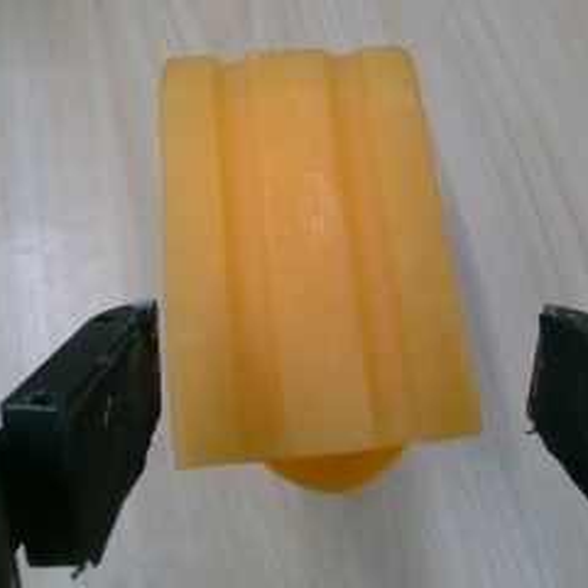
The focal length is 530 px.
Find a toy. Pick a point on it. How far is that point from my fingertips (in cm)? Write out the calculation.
Where the fingertips would meet: pixel (335, 324), depth ≈ 11.2 cm
Toy: pixel (314, 251), depth ≈ 13.1 cm
Ahead = object depth - fingertip depth = 13.1 - 11.2 = 1.9 cm
Right of the fingertips ≈ -0.3 cm
Down from the fingertips ≈ -1.7 cm
Total distance = √(ahead² + right² + down²) = √(1.9² + (-0.3)² + (-1.7)²) = 2.6 cm
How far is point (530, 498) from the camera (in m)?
0.20
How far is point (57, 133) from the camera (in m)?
0.23
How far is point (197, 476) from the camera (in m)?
0.20
